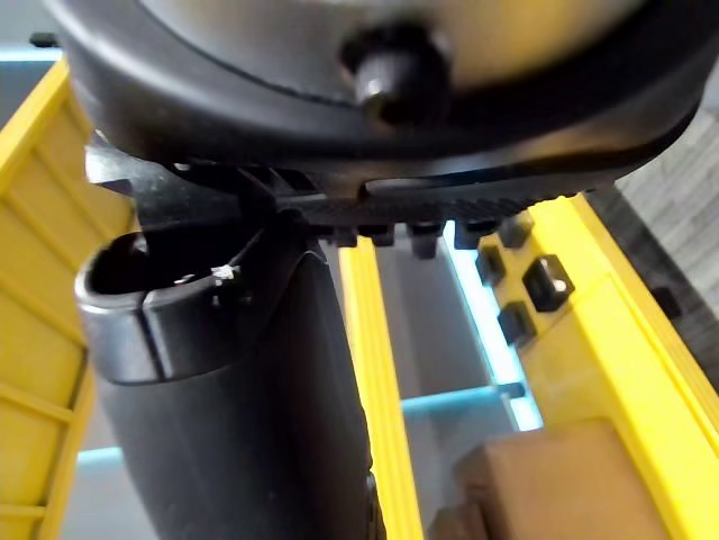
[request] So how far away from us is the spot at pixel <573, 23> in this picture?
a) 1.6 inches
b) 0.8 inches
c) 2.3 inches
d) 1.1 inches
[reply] a)
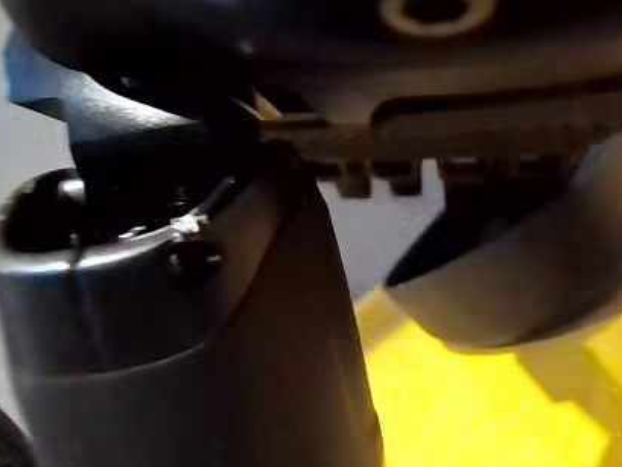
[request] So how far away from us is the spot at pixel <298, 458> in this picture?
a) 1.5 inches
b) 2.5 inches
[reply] b)
